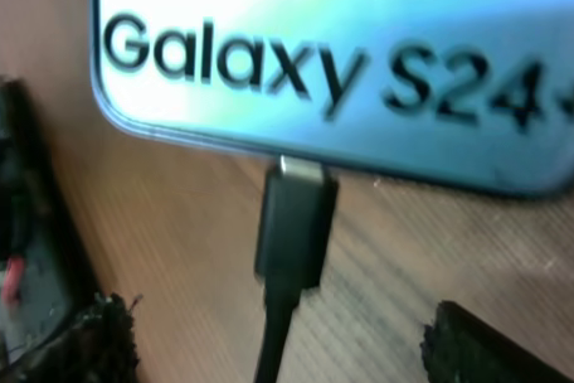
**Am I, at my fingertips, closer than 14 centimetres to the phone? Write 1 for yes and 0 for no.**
1

